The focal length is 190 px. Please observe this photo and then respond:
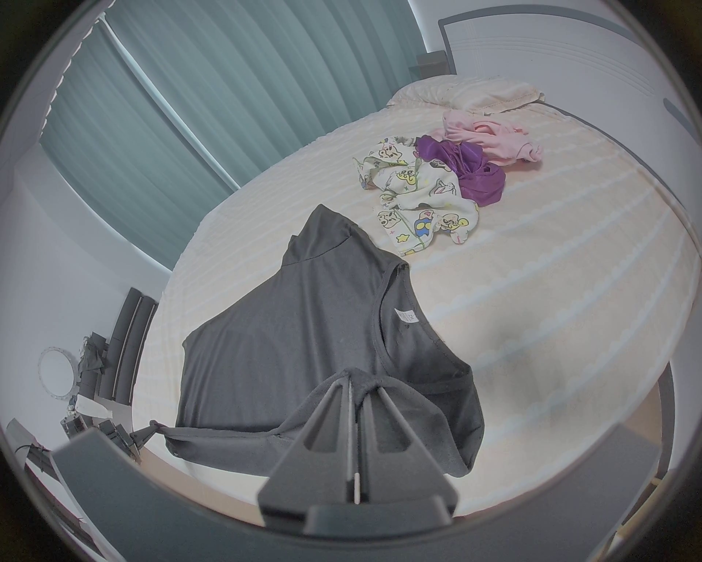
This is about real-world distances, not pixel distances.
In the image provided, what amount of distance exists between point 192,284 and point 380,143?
2.665ft

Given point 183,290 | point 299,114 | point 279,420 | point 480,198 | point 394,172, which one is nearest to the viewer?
point 279,420

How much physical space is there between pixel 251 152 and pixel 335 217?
1.38 m

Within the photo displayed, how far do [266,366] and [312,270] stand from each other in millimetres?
187

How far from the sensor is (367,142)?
610mm

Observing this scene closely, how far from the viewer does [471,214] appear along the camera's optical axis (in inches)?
9.43

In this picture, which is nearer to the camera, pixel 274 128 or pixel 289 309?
pixel 289 309

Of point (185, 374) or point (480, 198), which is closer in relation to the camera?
point (480, 198)

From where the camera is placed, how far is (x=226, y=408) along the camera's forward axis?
0.26 metres

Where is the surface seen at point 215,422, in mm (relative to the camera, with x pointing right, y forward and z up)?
(-250, 253, -261)

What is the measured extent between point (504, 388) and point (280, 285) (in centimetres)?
39.0

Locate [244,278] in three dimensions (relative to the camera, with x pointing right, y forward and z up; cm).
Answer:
(-27.5, 45.3, 0.8)

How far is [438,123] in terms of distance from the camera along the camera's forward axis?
1.589ft

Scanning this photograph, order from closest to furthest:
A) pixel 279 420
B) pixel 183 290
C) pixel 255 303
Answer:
pixel 279 420 → pixel 255 303 → pixel 183 290

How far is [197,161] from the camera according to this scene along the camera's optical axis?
42.90 inches

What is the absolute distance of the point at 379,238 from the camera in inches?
13.00

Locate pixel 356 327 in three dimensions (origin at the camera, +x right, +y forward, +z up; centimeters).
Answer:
(0.8, 25.9, -6.4)

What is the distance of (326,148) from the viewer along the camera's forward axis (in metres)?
0.77

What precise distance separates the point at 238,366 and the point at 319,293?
21.2 centimetres

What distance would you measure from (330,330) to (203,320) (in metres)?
0.42

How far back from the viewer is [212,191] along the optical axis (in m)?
1.32

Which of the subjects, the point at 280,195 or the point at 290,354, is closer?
the point at 290,354

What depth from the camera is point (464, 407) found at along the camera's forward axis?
0.16 metres
